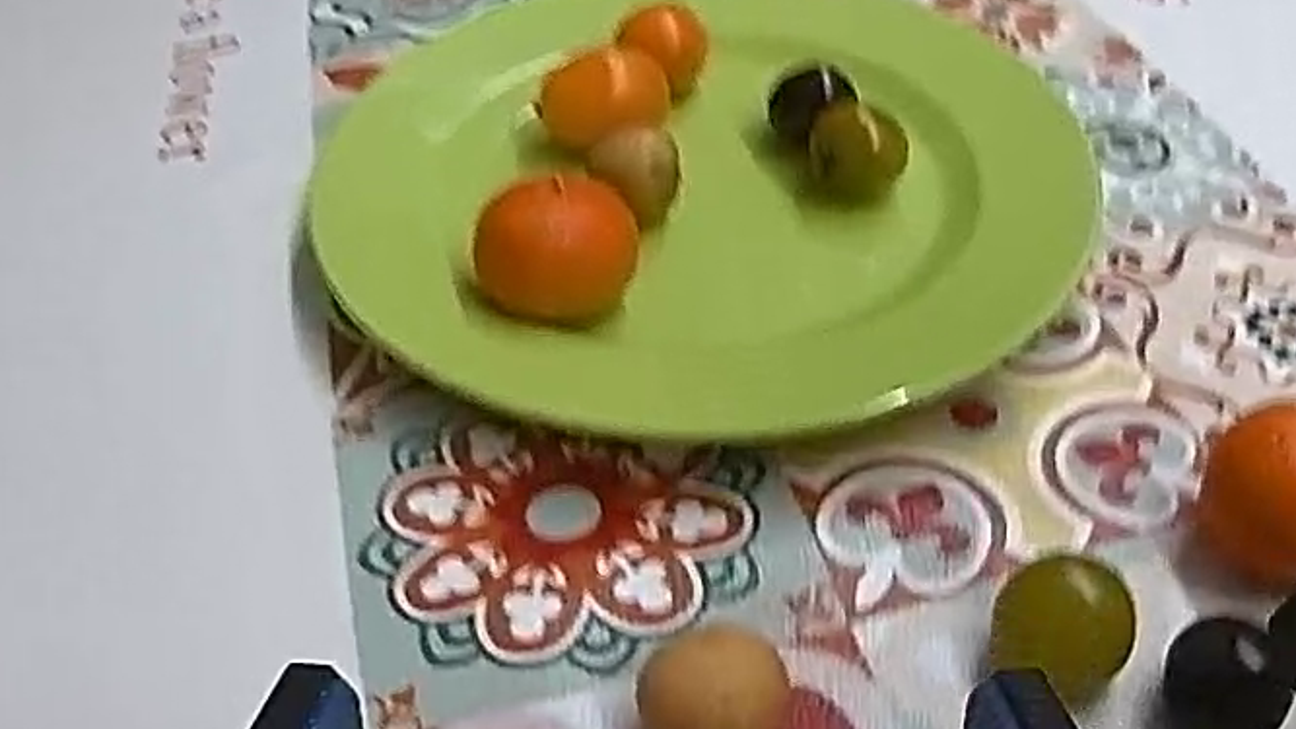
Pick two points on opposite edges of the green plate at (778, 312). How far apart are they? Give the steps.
Physical span ≈ 21.3 cm
Opposite edges: (309, 204), (1098, 204)
Apparent span = 1098 - 309 = 789 px
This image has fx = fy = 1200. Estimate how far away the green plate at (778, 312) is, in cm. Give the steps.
Distance = focal length * physical span / apparent span = 1200 * 21.3 / 789 = 32.4 cm
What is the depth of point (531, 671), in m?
0.235
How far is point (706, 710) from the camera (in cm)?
20.5
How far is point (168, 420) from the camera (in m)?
0.289
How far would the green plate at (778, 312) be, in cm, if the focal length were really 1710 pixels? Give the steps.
Distance = focal length * physical span / apparent span = 1710 * 21.3 / 789 = 46.2 cm
